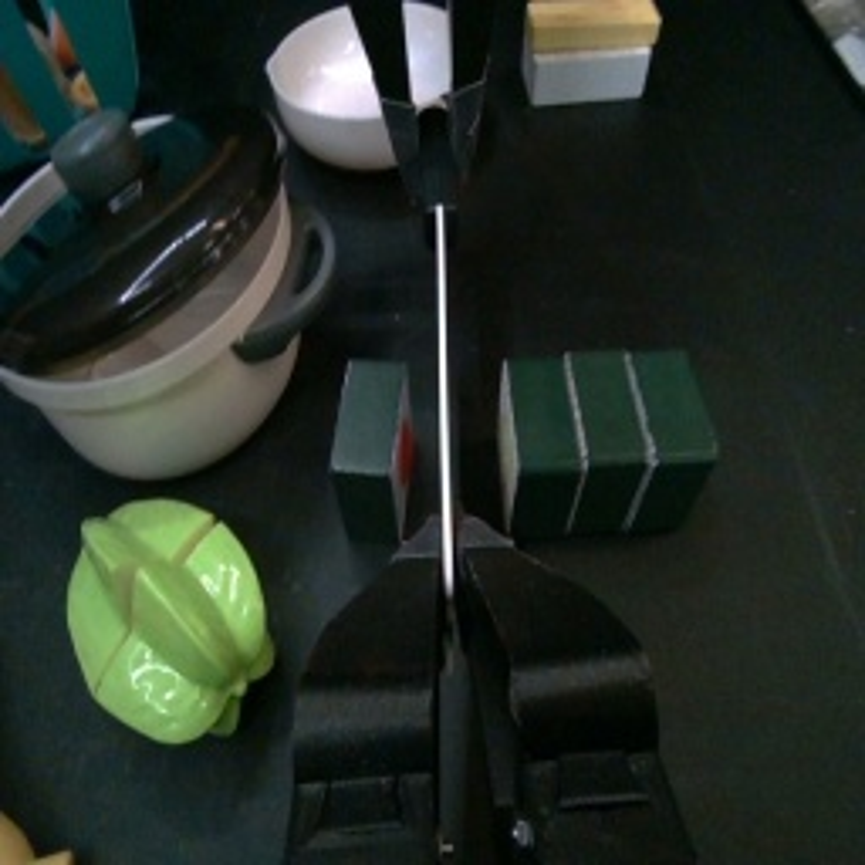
1. In a horizontally flipped print of this photo, which half, left or right, should you tell a friend to check for the black lid?
Right
2. In a left-to-right scan of the image, is the black lid met before or after the midpoint?
Before
